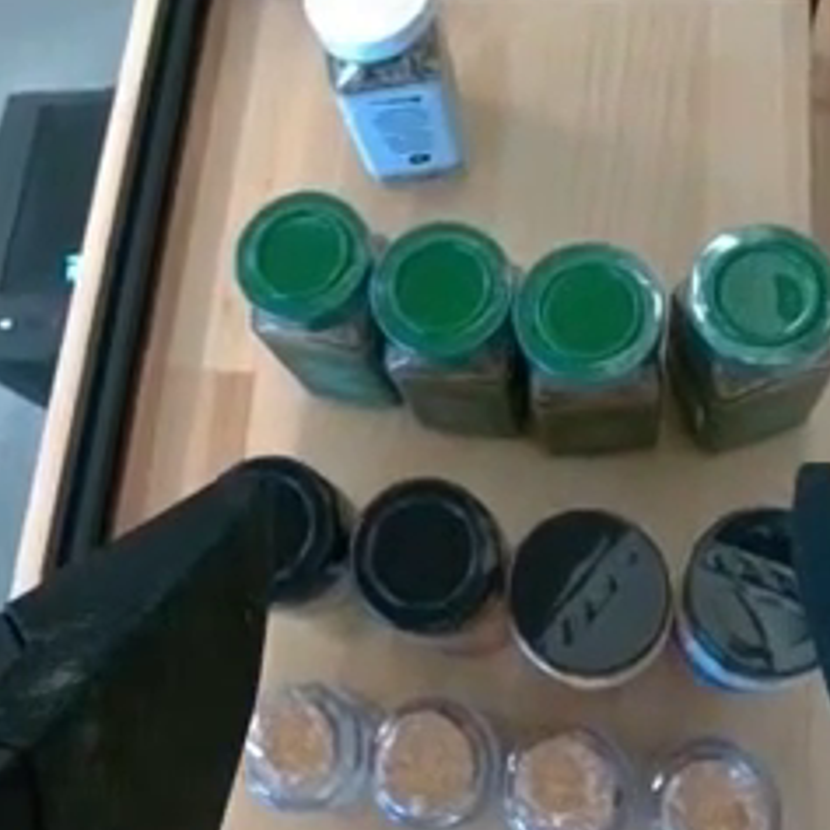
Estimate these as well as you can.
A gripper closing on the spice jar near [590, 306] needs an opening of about 4.0cm.
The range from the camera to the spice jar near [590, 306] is 33.8cm.
